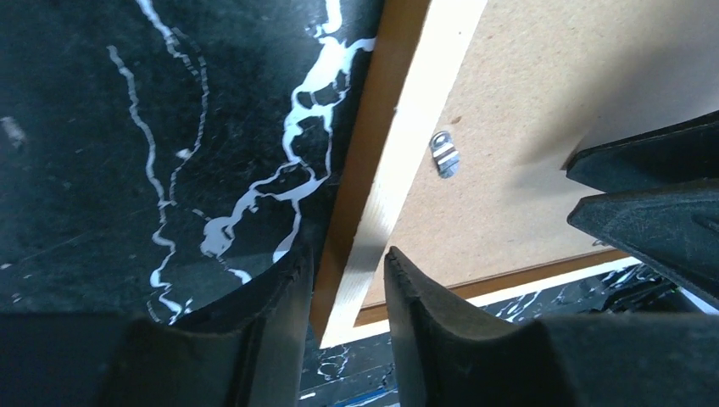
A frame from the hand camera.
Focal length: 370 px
How far ahead of the fingertips is the small metal clip, measured along the gripper's pointing direction, in cm? Number only.
1.7
Can you confirm the small metal clip lies to the right of the end effector? Return a boolean.
true
